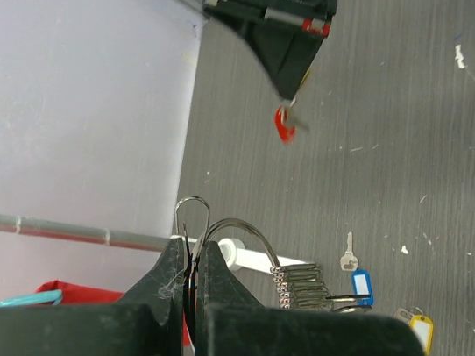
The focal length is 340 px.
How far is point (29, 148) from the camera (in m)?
0.652
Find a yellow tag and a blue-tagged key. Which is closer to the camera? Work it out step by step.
Yellow tag: pixel (421, 324), depth ≈ 37.7 cm
Blue-tagged key: pixel (361, 277), depth ≈ 43.9 cm
Comparison: 37.7 < 43.9
Closer: yellow tag
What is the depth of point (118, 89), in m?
0.755
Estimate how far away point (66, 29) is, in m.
0.684
